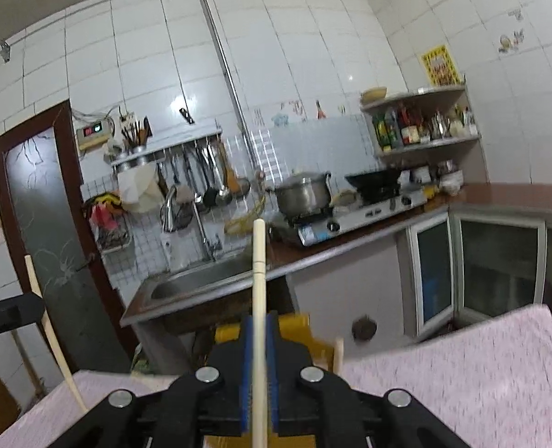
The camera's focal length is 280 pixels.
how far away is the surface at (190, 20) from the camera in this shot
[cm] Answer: Approx. 135.9 cm.
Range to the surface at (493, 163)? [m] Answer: Approx. 1.356 m.
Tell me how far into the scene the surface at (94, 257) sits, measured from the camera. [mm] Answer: Approx. 1292 mm.
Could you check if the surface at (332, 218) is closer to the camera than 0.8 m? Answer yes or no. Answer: No.
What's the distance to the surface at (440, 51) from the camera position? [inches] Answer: Approx. 55.3 in.
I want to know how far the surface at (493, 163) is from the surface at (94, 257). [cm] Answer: Approx. 240.9 cm.
